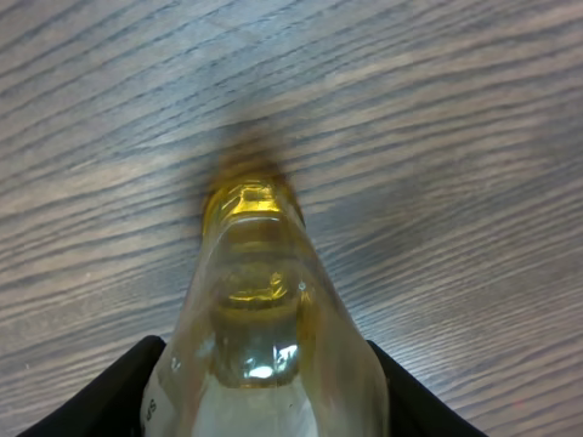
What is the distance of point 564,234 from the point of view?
20.1 cm

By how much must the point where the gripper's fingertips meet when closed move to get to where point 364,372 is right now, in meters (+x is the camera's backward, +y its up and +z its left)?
(0.014, 0.003, -0.024)

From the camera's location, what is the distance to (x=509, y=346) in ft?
0.707

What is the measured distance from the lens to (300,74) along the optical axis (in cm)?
16.6

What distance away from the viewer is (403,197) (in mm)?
186

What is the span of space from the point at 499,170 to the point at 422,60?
0.063m

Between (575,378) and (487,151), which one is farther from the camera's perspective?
(575,378)

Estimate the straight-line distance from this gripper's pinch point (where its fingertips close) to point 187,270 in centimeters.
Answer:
9.9

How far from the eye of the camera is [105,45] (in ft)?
0.507

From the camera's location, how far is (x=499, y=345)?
0.705 ft

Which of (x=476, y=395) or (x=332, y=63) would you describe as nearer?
(x=332, y=63)

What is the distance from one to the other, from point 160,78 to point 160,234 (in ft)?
0.226

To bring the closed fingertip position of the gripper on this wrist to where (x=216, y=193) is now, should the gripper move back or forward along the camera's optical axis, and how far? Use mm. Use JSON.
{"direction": "forward", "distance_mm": 82}

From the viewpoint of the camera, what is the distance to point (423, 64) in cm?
17.1

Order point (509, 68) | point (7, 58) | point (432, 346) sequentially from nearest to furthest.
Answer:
1. point (7, 58)
2. point (509, 68)
3. point (432, 346)

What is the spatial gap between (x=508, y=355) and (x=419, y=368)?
48 mm

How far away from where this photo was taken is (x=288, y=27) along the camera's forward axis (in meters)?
0.161

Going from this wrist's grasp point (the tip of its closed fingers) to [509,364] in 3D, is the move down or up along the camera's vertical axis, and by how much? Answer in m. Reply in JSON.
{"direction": "down", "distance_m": 0.044}

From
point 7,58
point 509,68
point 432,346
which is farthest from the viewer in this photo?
point 432,346

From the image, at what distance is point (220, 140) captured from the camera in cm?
17.0

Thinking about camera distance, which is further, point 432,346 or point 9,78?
point 432,346

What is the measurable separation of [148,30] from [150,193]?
0.068 m

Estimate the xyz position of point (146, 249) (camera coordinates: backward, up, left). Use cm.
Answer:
(-18.0, -1.4, 6.8)

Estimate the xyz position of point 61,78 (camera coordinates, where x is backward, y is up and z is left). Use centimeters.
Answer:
(-15.6, 5.8, 9.6)

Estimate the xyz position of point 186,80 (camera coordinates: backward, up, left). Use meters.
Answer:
(-0.162, 0.058, 0.044)

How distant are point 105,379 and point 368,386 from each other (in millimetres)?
49

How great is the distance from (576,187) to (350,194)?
10.7 centimetres
